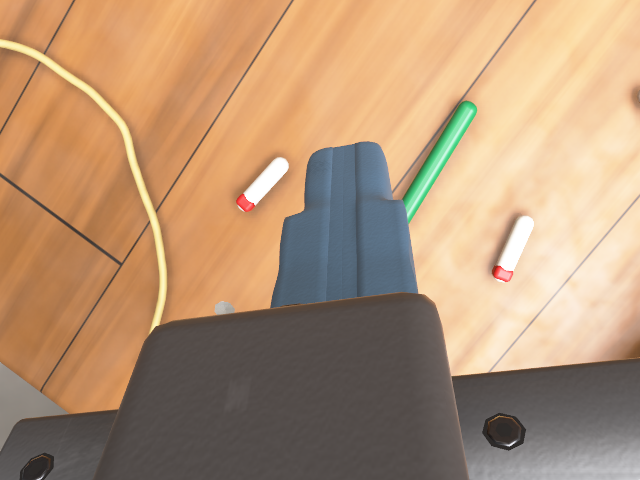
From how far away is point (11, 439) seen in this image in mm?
80

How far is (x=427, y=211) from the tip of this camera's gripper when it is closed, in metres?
0.205

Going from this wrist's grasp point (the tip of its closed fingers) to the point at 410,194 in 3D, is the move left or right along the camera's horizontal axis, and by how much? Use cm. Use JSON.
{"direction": "right", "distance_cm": 4.6}

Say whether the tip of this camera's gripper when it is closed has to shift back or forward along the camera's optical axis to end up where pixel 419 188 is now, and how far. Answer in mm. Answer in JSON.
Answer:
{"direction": "forward", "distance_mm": 184}

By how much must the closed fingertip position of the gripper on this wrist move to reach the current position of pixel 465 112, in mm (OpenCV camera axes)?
(77, -61, 174)

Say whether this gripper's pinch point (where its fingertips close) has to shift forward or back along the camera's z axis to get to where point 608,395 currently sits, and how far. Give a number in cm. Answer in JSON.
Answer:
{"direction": "back", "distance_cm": 9.1}

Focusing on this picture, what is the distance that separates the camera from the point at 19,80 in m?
0.376

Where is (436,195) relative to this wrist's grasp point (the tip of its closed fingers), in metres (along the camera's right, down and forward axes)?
(0.064, -0.013, 0.194)

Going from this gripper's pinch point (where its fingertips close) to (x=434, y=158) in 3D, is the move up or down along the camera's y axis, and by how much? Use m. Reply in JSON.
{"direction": "up", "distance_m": 0.034}

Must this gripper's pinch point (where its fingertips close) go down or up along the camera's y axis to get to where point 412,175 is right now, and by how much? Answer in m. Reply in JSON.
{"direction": "up", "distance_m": 0.026}

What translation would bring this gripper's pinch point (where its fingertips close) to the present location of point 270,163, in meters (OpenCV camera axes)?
(-0.041, -0.034, 0.197)

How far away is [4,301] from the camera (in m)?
0.402

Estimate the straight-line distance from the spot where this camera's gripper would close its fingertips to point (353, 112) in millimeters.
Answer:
204

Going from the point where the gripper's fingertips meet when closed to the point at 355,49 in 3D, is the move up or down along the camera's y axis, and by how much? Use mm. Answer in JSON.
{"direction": "up", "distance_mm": 103}

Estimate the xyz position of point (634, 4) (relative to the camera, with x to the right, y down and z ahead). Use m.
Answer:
(0.180, -0.135, 0.320)

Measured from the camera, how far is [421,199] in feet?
1.126

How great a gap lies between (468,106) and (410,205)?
67 millimetres

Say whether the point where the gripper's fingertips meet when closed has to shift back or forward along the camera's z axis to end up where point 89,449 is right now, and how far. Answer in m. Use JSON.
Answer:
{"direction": "back", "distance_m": 0.081}
